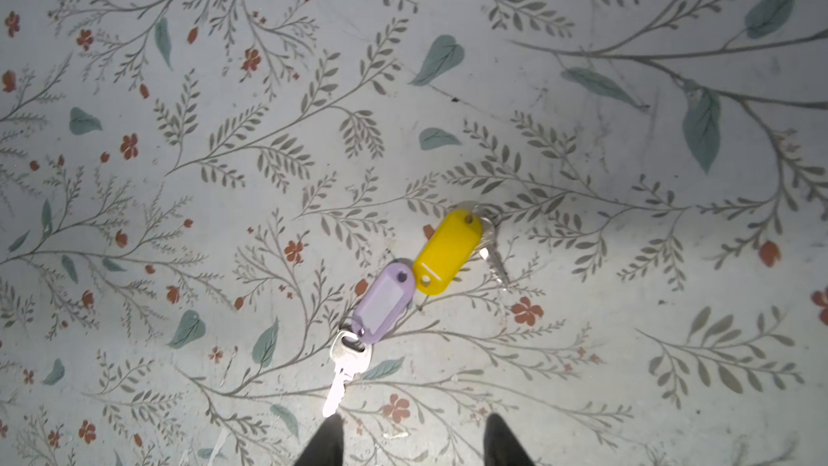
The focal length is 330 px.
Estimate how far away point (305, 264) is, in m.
0.202
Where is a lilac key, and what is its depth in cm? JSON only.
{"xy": [383, 304], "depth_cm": 18.6}
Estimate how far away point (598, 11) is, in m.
0.161
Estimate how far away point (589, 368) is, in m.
0.168
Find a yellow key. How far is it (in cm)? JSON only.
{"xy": [449, 248], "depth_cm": 17.5}
